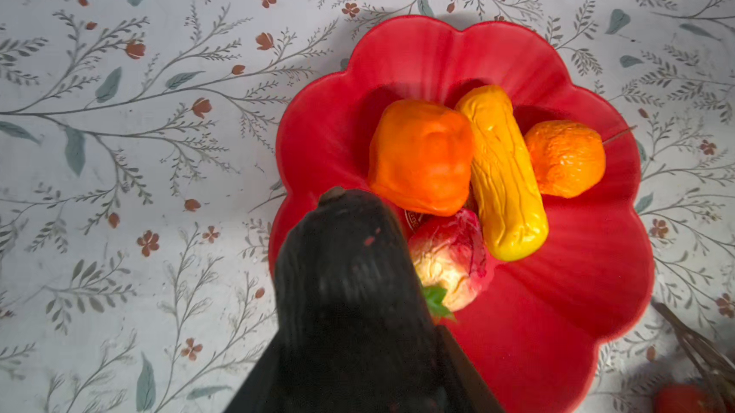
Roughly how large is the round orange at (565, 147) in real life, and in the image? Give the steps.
Physical size ~ 4.9 cm
Opposite edges: (557, 120), (579, 194)
Size in pixels = sqrt((579 - 557)**2 + (194 - 120)**2) = 77 px
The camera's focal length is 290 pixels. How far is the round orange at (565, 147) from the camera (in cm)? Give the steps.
Depth = focal length * physical size / size in pixels = 290 * 4.9 / 77 = 18.5 cm
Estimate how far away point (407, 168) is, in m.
0.172
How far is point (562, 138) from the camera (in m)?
0.186
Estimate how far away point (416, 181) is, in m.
0.172
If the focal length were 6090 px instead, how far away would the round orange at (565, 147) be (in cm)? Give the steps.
Depth = focal length * physical size / size in pixels = 6090 * 4.9 / 77 = 387.5 cm
